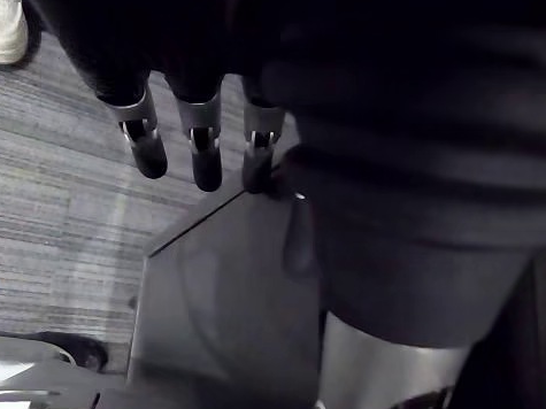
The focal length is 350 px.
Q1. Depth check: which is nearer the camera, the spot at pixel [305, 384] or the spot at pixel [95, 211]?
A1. spot at pixel [305, 384]

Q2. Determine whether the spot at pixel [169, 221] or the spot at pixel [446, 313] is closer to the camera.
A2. spot at pixel [446, 313]

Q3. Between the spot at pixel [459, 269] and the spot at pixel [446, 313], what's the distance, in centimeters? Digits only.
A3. 0.9

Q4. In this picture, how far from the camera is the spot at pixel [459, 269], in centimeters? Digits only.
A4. 5.7

